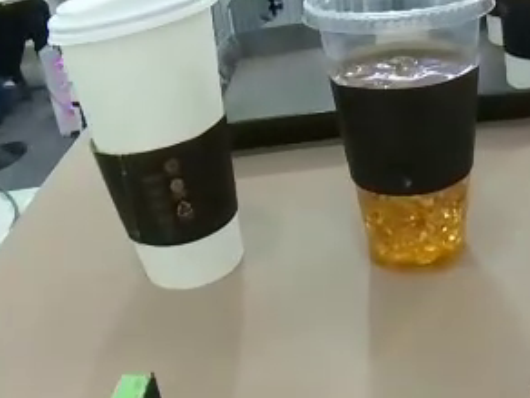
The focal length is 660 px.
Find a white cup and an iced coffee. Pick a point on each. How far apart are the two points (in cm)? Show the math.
White cup: at (158, 128), depth ≈ 31.0 cm
Iced coffee: at (400, 93), depth ≈ 29.5 cm
Offset in the image plane ≈ 11.7 cm
Depth offset = 31.0 - 29.5 = 1.5 cm
Straight-line distance = √(offset in the image plane² + depth offset²) = √(11.7² + 1.5²) = 11.8 cm
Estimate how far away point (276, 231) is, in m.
0.41
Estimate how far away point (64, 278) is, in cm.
38.6
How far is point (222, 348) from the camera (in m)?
0.32
